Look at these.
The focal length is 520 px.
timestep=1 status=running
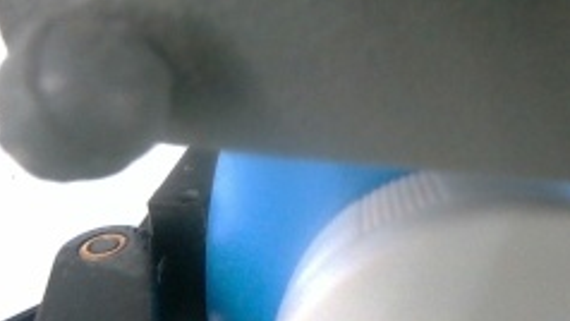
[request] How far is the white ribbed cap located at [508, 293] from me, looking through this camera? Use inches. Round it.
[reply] ~2 inches
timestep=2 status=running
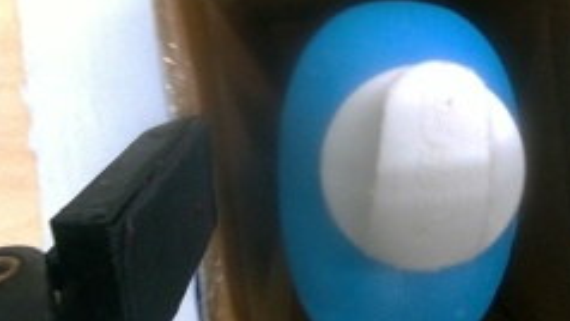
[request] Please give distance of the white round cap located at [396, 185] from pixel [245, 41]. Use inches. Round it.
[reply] ~4 inches
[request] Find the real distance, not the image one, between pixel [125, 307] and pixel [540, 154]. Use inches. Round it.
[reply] ~5 inches
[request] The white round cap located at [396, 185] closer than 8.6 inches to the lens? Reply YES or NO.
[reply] YES
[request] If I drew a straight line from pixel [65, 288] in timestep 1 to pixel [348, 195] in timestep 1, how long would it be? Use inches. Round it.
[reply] ~2 inches
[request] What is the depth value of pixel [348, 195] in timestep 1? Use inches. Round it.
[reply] ~3 inches
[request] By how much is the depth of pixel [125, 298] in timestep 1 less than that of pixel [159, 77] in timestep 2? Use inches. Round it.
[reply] 8 inches
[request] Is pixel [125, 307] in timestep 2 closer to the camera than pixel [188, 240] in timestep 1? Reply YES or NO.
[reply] YES
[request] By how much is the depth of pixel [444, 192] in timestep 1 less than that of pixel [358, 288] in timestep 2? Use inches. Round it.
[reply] 2 inches
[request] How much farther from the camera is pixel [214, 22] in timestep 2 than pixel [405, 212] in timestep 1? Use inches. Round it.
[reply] 3 inches
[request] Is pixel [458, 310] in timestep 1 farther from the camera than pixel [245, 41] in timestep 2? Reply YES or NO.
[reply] NO
